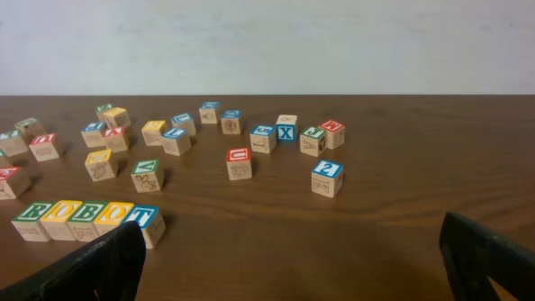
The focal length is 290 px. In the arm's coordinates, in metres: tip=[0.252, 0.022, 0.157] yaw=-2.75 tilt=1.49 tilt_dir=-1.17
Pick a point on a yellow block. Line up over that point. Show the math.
Yellow block: at (58, 214)
Where the gripper would land: below the picture
Gap right in the picture ≈ -0.247 m
Gap up in the picture ≈ 0.159 m
Picture right, in the arm's axes = (cos(yaw), sin(yaw)) = (cos(-2.75), sin(-2.75)) = (-0.924, -0.382)
Picture up, in the arm's axes = (-sin(yaw), cos(yaw)) = (0.382, -0.924)
Move = gap right * picture right + gap up * picture up = -0.247 * (-0.924, -0.382) + 0.159 * (0.382, -0.924) = (0.289, -0.053) m
Target = tip + move = (0.252, 0.022) + (0.289, -0.053) = (0.541, -0.031) m
Distance to move = sqrt(0.289^2 + (-0.053)^2) = 0.294 m
Lined up before the move (within 0.02 m)? 0.294 >= 0.02, so no
